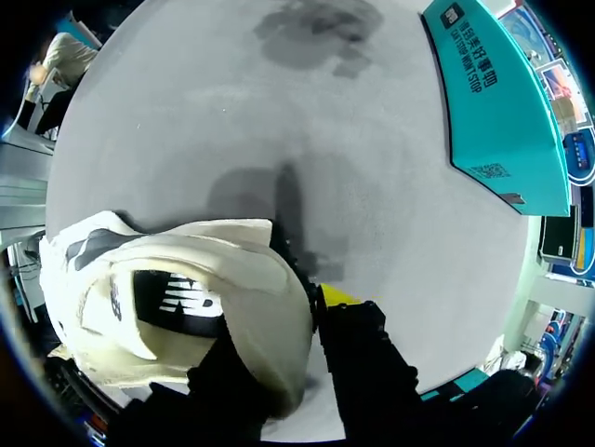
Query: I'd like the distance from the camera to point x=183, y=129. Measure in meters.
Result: Point x=183, y=129 sits about 0.143 meters away.
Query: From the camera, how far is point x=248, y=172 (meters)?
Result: Somewhere near 0.151 meters.
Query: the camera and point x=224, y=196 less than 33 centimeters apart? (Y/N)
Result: Y
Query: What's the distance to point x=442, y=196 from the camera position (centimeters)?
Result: Roughly 17.4 centimeters.
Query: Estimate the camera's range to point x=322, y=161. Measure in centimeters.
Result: I'd estimate 15.8 centimeters.
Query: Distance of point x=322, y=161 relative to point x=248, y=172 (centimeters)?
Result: My estimate is 6.0 centimeters.
